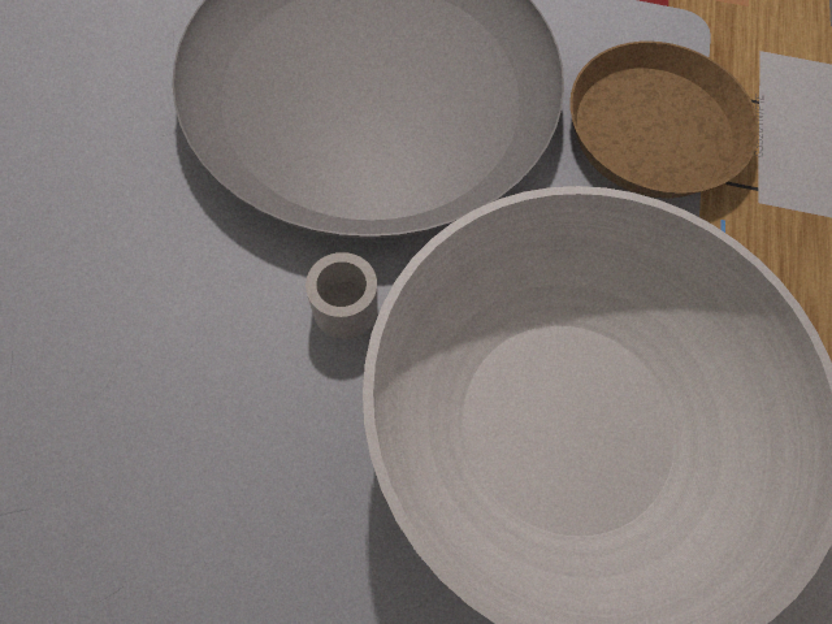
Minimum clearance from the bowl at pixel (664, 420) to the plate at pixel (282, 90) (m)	0.023 m
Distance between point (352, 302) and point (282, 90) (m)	0.138 m
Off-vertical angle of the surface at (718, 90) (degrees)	25°
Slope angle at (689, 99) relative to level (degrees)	0°
